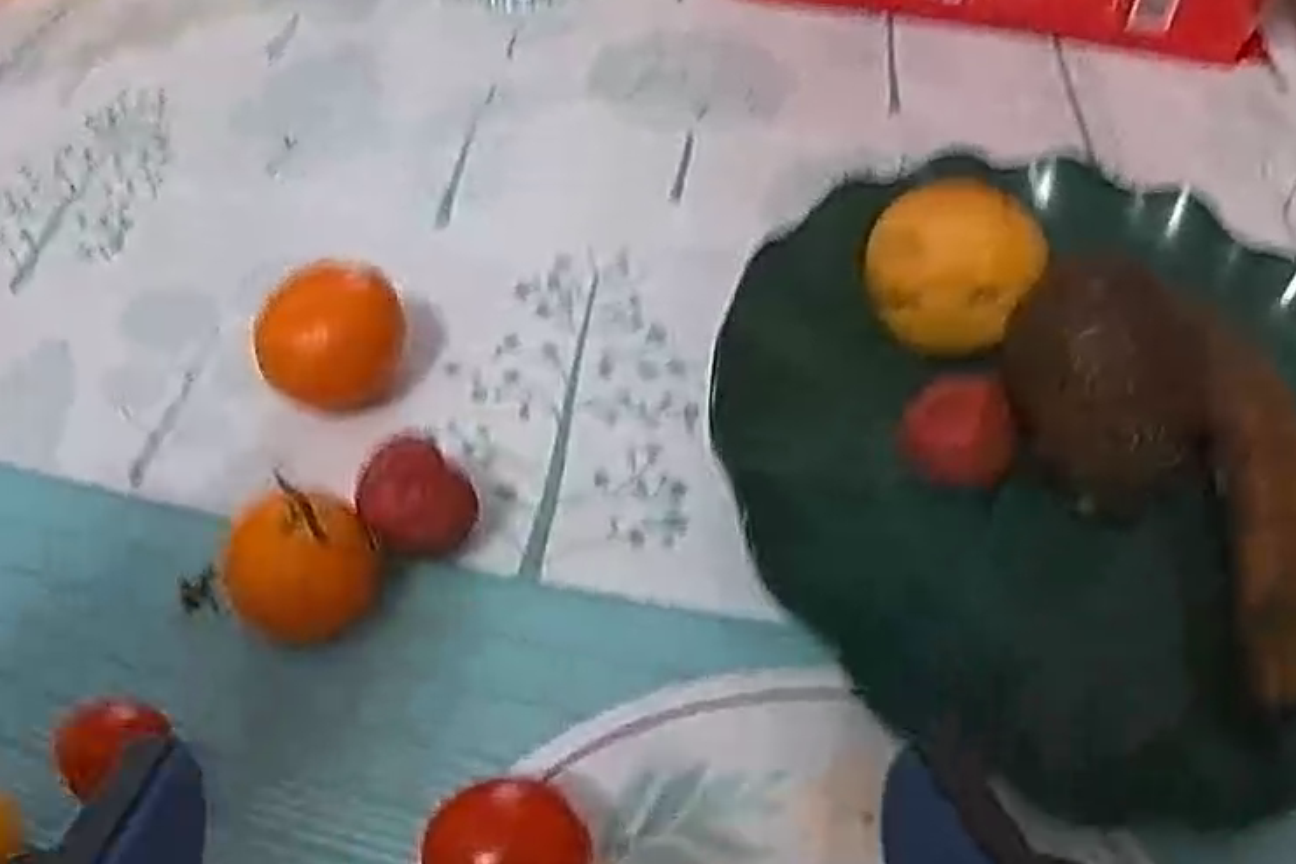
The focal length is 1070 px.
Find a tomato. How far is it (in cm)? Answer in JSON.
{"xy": [504, 847], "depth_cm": 21.8}
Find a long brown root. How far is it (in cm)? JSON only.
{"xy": [1239, 485], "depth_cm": 25.0}
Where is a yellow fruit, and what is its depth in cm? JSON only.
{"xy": [955, 270], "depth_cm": 28.4}
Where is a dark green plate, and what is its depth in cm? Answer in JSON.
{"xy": [1151, 695], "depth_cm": 24.2}
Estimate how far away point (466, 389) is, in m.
0.33
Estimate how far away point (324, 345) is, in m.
0.30
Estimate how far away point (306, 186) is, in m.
0.40
